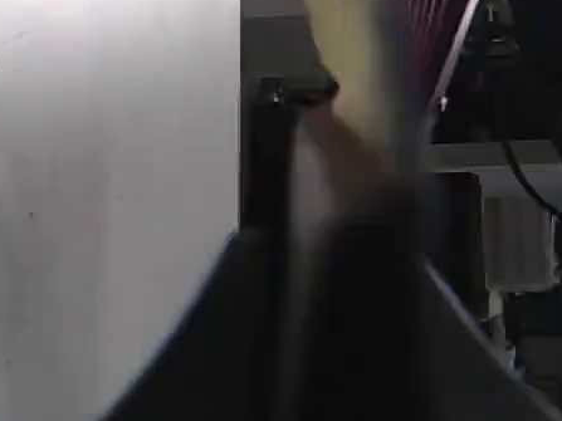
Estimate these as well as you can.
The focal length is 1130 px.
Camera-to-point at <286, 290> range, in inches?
about 4.2 inches
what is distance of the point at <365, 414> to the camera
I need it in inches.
about 3.4 inches
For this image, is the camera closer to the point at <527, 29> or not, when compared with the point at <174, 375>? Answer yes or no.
no
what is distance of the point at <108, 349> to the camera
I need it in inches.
about 21.1 inches
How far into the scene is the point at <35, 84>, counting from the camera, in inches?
about 17.7 inches
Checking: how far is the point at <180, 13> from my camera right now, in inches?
about 26.2 inches
